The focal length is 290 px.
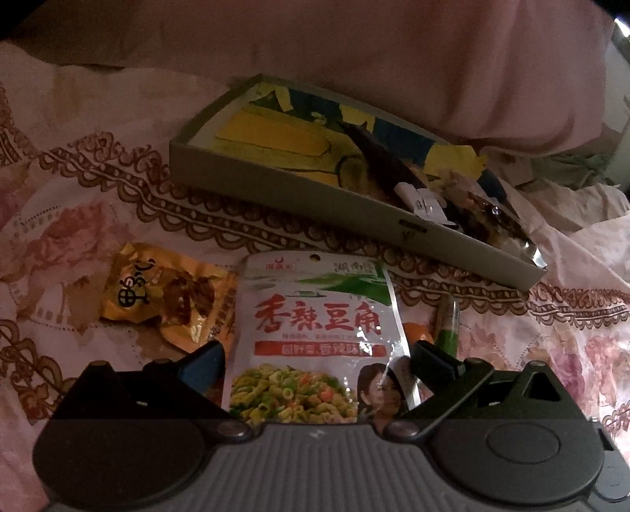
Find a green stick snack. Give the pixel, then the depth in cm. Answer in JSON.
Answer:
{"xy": [447, 326], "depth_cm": 19.8}

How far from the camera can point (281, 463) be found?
0.160 feet

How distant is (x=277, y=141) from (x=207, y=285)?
17.3 cm

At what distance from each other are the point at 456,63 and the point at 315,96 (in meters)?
0.225

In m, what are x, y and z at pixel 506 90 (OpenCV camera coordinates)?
(0.297, -0.288, 0.323)

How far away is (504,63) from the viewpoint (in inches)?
11.39

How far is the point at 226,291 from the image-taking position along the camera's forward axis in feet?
0.579

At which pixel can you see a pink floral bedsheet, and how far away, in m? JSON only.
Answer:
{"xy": [98, 220], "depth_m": 0.166}

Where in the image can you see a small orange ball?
[419,333]

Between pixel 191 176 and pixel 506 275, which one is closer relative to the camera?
pixel 191 176

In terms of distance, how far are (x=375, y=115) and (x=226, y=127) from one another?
8.52 inches

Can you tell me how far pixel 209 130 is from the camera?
0.747 feet

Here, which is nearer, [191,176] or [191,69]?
[191,176]

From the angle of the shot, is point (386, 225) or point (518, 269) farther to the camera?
point (518, 269)

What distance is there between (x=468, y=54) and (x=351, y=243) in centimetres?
36.4

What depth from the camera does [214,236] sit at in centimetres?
20.1

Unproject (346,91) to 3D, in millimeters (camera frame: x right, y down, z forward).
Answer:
(44, -290, 402)

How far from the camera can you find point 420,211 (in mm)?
198

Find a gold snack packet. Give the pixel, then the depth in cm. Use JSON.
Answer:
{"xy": [169, 298], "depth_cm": 15.4}

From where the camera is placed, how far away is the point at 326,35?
1.192 feet

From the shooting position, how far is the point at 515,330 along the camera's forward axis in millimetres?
217

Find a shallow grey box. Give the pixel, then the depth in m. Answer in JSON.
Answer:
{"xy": [299, 200], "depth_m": 0.196}
